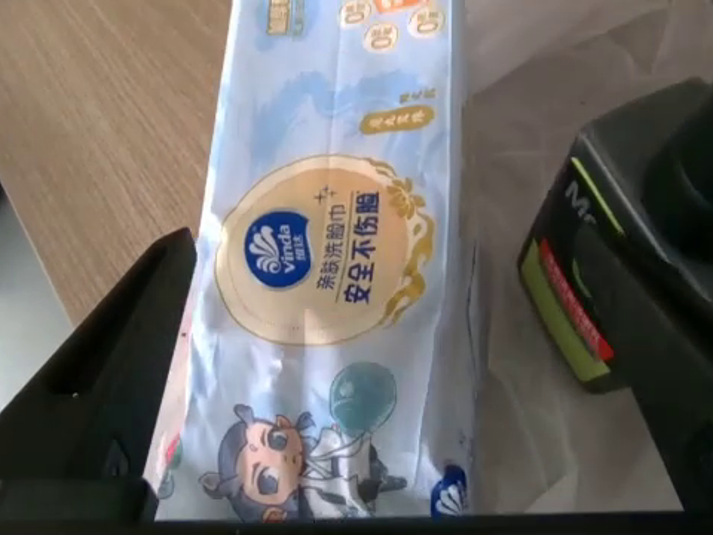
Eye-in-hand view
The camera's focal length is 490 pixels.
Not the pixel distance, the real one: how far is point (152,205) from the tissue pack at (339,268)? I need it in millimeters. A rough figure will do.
194

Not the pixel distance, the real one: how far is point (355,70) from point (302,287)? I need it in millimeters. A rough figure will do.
76

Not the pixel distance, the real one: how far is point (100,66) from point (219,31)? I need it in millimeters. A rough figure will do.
99

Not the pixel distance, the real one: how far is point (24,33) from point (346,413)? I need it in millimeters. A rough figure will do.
434

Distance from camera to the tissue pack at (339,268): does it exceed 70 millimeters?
Yep.

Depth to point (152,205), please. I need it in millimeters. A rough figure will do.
288

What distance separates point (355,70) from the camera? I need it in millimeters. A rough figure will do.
160

